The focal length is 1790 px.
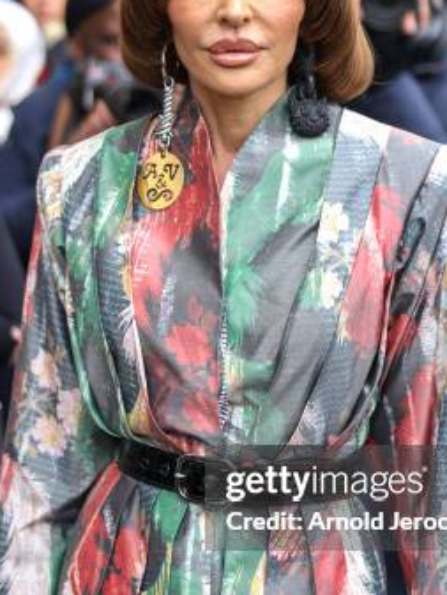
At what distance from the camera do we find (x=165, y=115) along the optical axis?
2.45 metres

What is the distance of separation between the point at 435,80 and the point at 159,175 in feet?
7.70

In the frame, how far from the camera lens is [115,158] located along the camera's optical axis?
2473mm

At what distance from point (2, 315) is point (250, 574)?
1.31m

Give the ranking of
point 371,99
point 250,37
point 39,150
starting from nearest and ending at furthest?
point 250,37 < point 371,99 < point 39,150

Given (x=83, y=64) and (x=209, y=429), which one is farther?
(x=83, y=64)

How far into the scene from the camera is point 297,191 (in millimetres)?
2352

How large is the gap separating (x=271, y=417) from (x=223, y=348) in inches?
4.3

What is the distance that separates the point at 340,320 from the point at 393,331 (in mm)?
105

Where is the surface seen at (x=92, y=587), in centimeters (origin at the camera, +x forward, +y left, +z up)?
(238, 17, -39)

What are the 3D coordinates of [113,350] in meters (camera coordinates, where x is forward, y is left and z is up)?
(2.39, 0.15, -0.07)

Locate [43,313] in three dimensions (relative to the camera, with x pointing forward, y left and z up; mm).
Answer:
(2515, 253, -22)

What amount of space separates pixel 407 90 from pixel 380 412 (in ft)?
5.73

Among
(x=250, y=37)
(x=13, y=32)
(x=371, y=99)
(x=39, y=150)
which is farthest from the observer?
(x=13, y=32)

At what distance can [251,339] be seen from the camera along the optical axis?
2308mm

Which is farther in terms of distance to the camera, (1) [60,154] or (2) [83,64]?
(2) [83,64]

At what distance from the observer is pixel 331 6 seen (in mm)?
2368

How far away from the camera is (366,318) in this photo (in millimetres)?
2328

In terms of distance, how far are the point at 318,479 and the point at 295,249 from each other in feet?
0.99

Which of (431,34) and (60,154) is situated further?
(431,34)

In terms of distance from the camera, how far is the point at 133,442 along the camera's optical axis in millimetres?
2410

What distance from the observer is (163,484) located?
7.71 ft

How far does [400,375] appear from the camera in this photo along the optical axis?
2.39 metres
